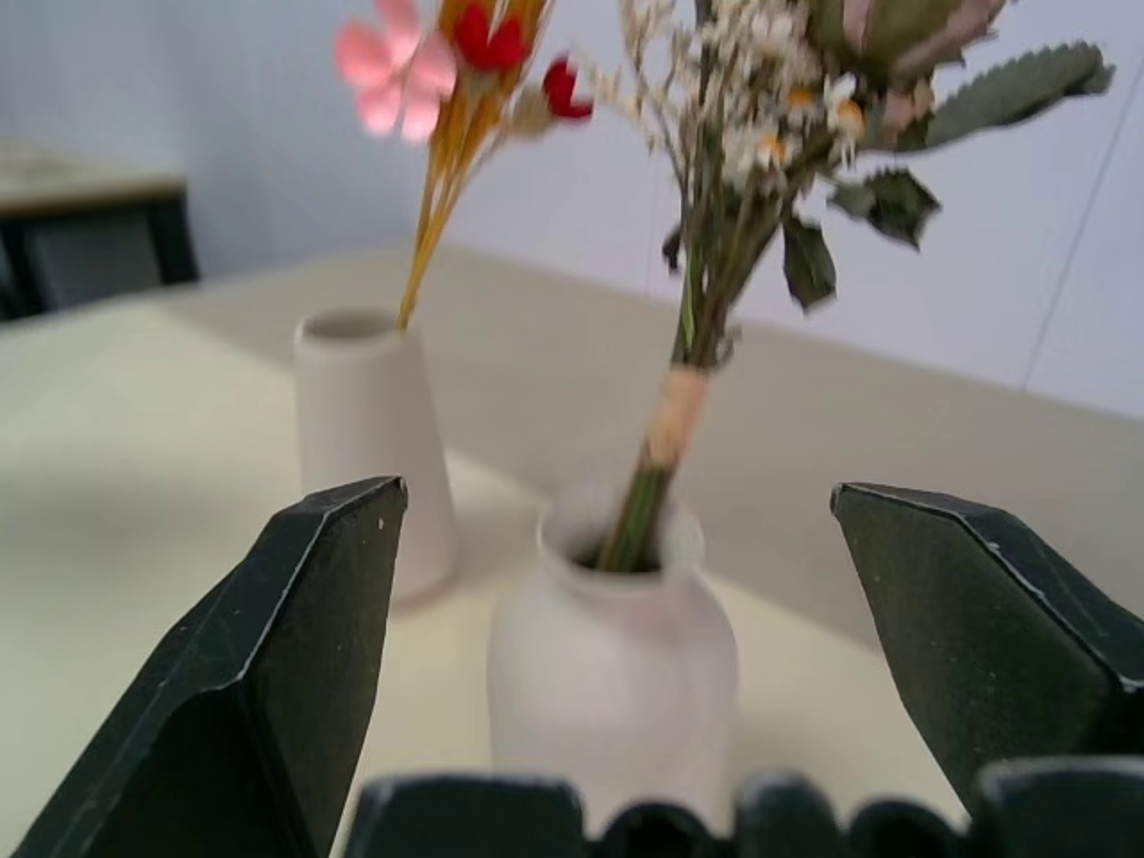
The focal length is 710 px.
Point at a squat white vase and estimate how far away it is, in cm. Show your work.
Position in the image: (367, 415)
Endpoints: (301, 469), (440, 443)
Size in pixels = √((440 - 301)² + (469 - 443)²) = 141 px
Real size ≈ 6.7 cm
Depth = focal length × real size / size in pixels = 710 × 6.7 / 141 = 33.7 cm
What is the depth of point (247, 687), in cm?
5.7
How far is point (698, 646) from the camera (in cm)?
19.0
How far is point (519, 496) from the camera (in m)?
0.46
